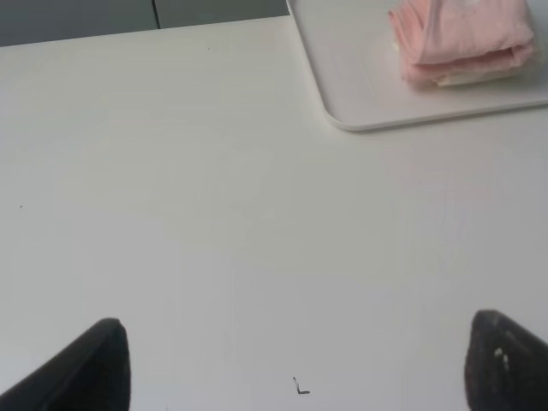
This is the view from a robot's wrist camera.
The spot at pixel x=98, y=144 appears at a camera distance of 515 mm.
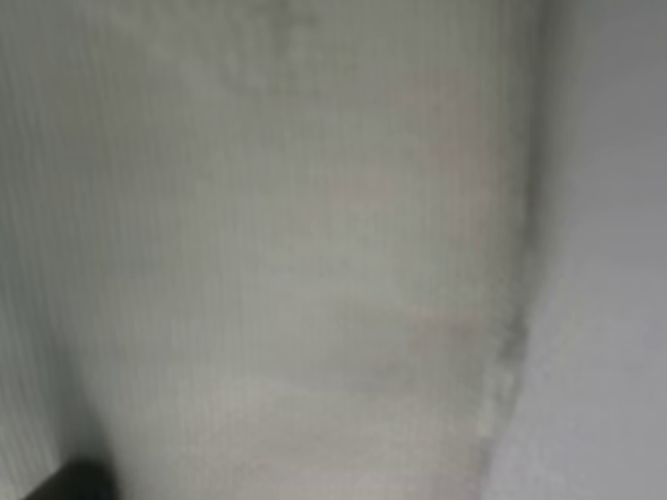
The spot at pixel x=72, y=159 appears at a camera distance of 106 mm.
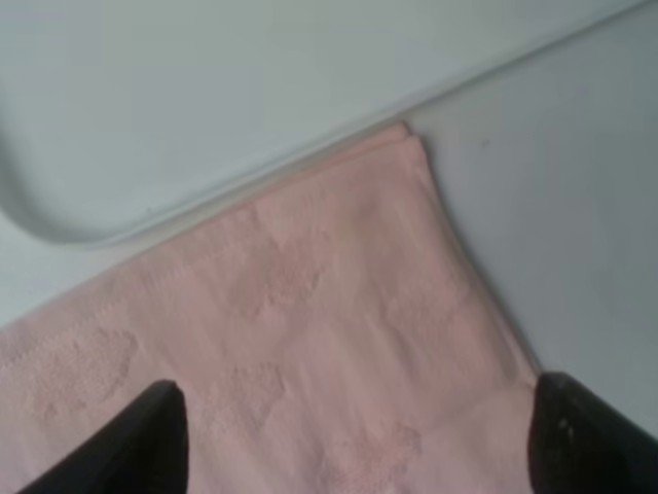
The spot at pixel x=505, y=212 appears at a camera distance of 278 mm.
